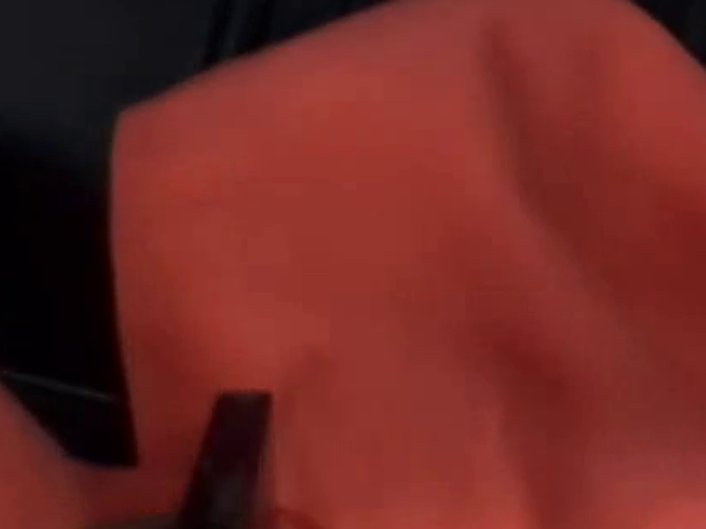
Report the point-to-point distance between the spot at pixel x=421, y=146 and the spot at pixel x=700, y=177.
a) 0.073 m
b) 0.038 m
b
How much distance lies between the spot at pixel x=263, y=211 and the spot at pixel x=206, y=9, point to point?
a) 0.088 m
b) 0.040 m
b
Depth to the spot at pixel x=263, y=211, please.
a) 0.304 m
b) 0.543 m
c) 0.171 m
c
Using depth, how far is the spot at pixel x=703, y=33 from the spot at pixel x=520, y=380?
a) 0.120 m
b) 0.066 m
b
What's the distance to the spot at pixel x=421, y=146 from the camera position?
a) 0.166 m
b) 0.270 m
a
